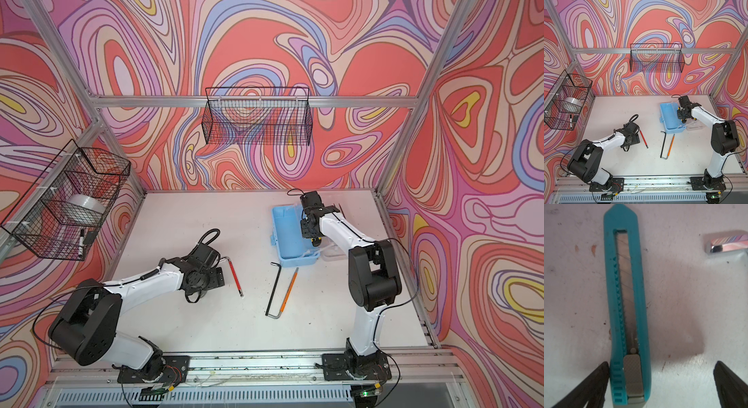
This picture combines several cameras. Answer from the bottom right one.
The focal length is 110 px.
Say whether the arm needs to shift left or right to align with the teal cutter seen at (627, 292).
Hmm, left.
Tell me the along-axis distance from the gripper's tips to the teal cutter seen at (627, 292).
That'd be 2.3 cm.
